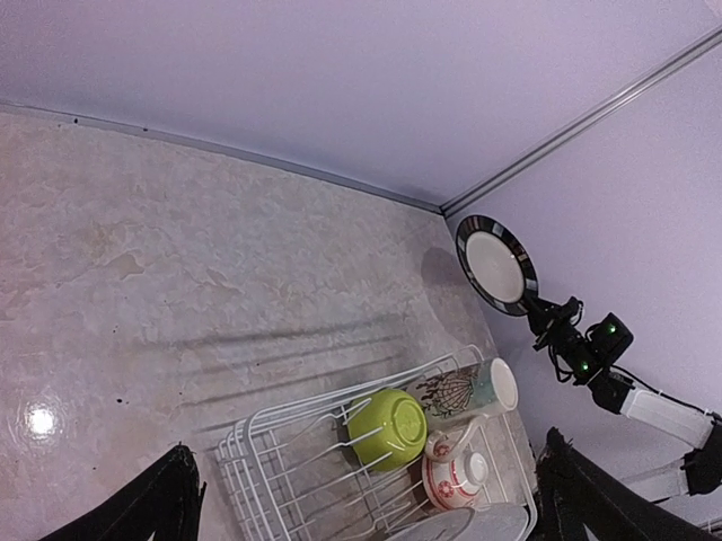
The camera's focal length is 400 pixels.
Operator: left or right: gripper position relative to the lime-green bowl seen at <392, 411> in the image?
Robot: Left
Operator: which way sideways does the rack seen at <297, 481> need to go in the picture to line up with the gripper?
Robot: Right
